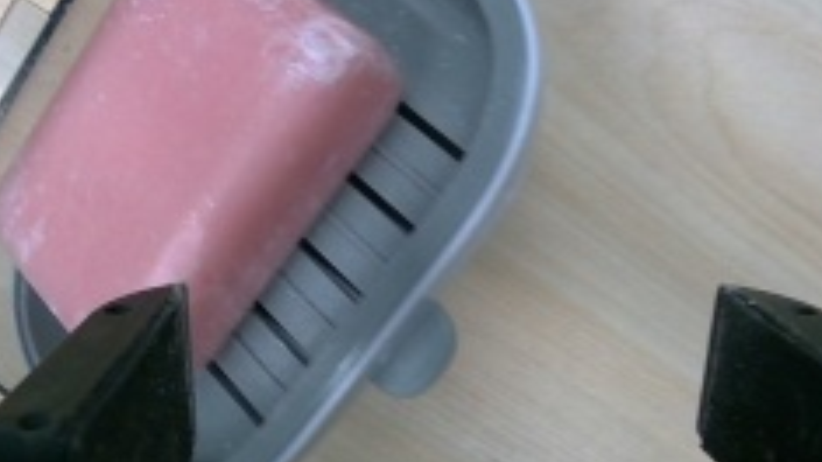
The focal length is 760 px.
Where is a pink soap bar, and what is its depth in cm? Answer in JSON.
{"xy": [222, 106], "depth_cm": 14.7}
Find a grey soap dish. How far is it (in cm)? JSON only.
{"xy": [473, 71], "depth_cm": 15.8}
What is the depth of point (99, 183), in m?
0.159
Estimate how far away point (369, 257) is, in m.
0.168
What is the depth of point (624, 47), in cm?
17.9
